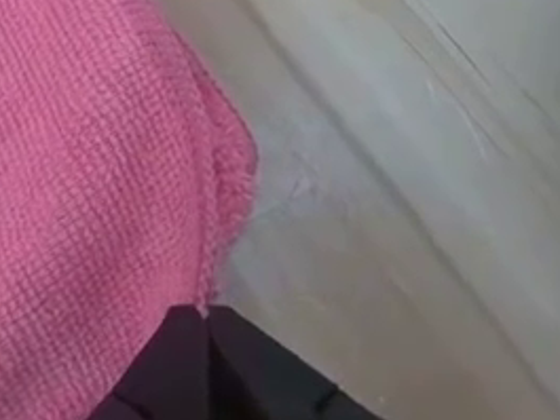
distance camera to the spot at pixel x=239, y=70: 14.3 cm
measured distance the spot at pixel x=413, y=355 to the spot at pixel x=239, y=70: 6.5 cm
the spot at pixel x=457, y=36 depth from viewpoint: 15.1 cm
less depth (the spot at pixel x=531, y=34 vs the spot at pixel x=41, y=100): the spot at pixel x=41, y=100
the spot at pixel x=413, y=355 camera distance: 13.5 cm
